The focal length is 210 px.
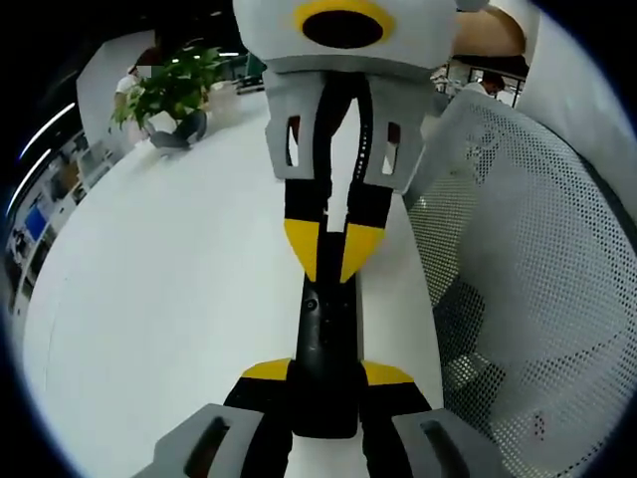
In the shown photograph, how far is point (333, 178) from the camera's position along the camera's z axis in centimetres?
26.1

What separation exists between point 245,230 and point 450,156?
24.1 centimetres

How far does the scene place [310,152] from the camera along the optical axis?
10.2 cm

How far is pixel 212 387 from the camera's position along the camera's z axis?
11.0 cm

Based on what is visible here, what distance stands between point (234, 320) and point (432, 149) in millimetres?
273

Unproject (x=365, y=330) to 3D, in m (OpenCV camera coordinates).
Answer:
(0.026, 0.053, 0.141)

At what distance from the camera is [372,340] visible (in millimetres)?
137

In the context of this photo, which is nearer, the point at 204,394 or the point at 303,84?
the point at 303,84

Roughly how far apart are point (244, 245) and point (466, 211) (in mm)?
228

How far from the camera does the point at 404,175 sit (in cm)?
10.4

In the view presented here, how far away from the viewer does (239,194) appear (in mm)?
244

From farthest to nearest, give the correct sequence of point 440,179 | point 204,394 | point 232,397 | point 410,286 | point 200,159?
point 200,159 → point 440,179 → point 410,286 → point 204,394 → point 232,397

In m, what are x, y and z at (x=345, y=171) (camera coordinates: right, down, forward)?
(0.024, -0.116, 0.272)

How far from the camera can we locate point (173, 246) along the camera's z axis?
192 millimetres

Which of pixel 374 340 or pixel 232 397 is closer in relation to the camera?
pixel 232 397

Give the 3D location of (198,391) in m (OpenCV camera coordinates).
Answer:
(-0.094, 0.098, 0.107)

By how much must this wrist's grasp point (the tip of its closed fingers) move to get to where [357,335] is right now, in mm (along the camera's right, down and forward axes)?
(22, 3, 11)

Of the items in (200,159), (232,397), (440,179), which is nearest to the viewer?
(232,397)

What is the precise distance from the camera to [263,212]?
0.22 m

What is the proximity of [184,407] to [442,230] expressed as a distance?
0.30 m

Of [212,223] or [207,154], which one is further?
[207,154]

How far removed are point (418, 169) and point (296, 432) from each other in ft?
0.94

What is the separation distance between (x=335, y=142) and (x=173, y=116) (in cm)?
47.1

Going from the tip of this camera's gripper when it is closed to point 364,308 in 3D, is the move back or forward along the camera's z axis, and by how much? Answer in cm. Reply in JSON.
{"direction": "forward", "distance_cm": 2.8}

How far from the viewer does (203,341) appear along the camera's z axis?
132 millimetres

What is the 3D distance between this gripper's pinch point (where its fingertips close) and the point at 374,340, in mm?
38

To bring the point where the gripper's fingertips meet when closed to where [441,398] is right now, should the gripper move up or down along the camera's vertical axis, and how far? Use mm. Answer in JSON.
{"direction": "down", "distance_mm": 48}
